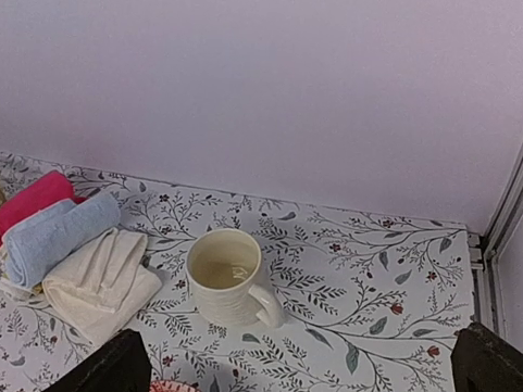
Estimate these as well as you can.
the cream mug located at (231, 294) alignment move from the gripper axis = left 2.8 inches; down 8.0 inches
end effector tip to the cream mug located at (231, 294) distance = 12.1 inches
